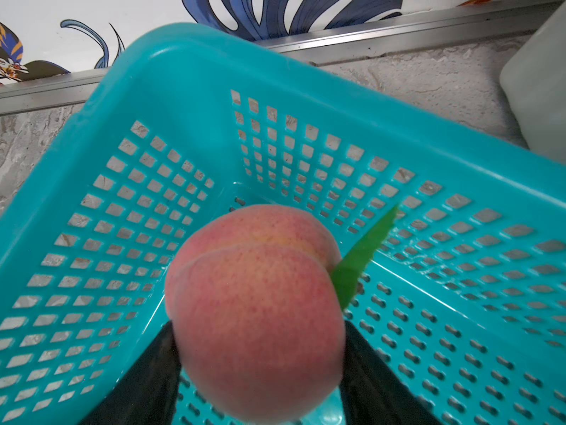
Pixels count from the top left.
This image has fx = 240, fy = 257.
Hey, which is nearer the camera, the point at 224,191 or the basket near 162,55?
the basket near 162,55
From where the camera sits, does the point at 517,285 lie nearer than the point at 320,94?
No
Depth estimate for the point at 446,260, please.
Estimated at 13.7 cm.
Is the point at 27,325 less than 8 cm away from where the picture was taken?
No
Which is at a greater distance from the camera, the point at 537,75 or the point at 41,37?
My answer is the point at 41,37.
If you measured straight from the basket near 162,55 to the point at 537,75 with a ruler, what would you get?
~22.8 cm
